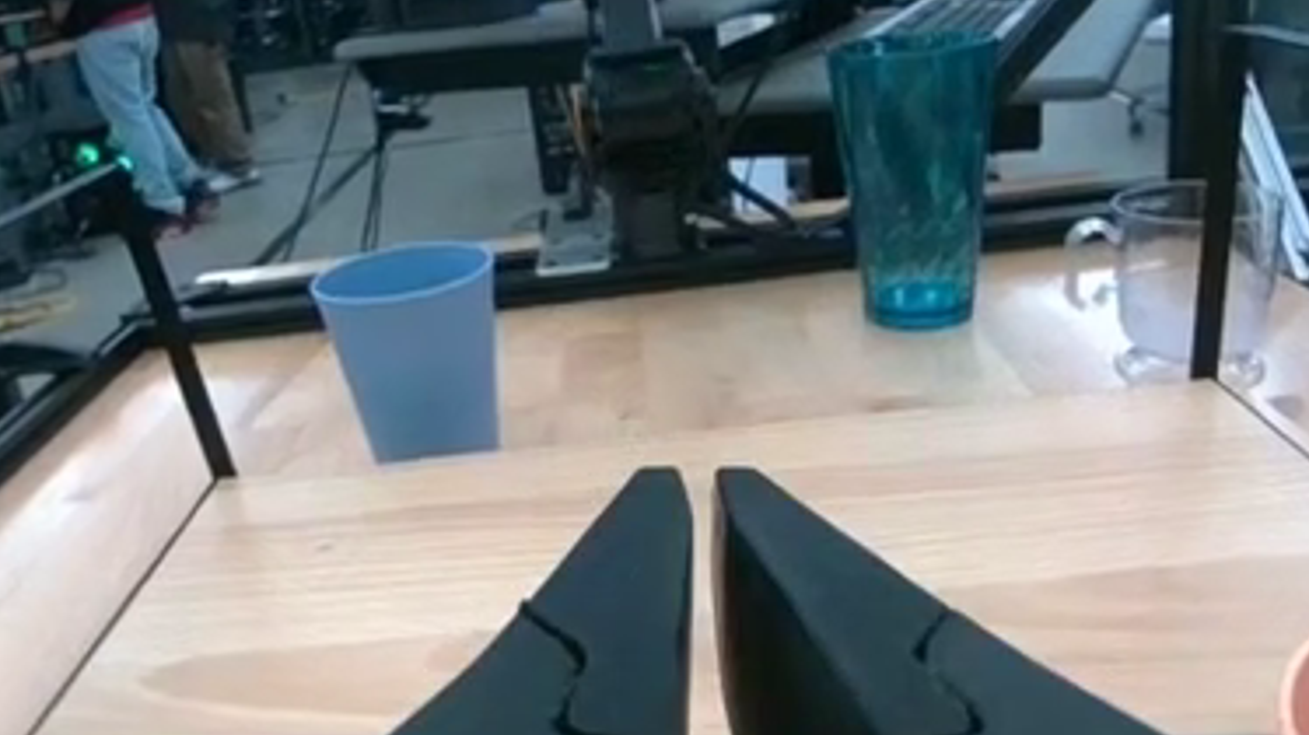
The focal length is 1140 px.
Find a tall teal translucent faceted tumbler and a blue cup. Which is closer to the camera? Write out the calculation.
Tall teal translucent faceted tumbler: at (911, 78), depth: about 58.9 cm
Blue cup: at (404, 386), depth: about 49.2 cm
Depths: 49.2 < 58.9
Closer: blue cup
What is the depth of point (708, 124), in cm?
74.3
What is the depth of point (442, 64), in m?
1.195
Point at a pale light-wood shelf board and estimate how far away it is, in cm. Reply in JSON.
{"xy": [1121, 523], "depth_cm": 35.5}
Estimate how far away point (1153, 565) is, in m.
0.332
